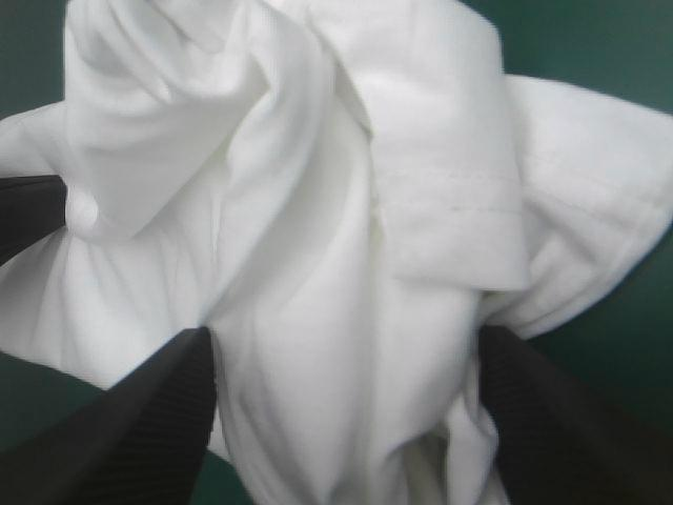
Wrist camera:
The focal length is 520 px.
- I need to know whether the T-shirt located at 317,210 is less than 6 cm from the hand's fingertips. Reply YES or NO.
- YES
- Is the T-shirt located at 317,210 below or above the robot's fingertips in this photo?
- above
